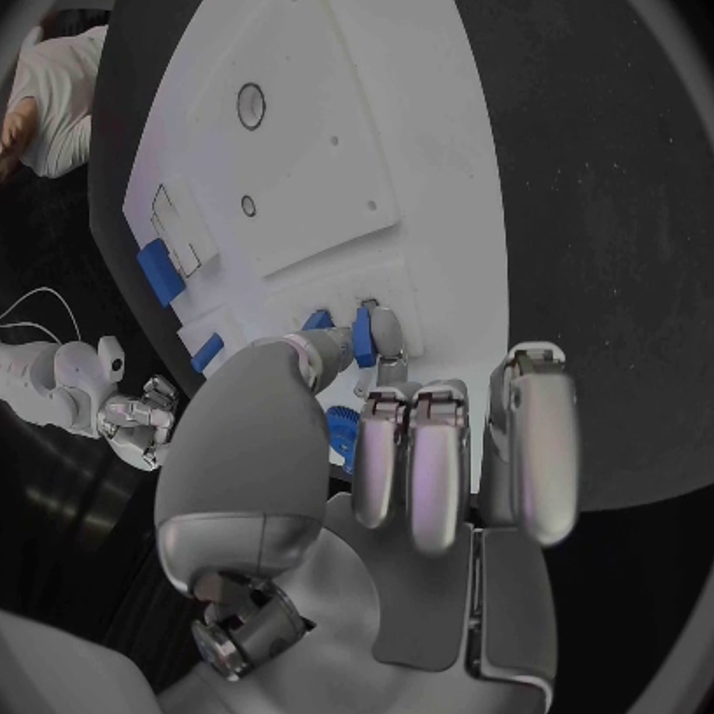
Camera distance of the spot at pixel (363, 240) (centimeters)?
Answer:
12.7cm, roughly.
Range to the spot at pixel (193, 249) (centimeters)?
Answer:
Depth: 15.8cm.
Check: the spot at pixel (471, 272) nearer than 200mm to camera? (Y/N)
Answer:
Y
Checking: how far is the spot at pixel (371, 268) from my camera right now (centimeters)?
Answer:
12.8cm, roughly.
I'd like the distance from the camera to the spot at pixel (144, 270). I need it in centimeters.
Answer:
Estimated at 19.3cm.
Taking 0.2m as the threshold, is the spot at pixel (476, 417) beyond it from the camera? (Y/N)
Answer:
N
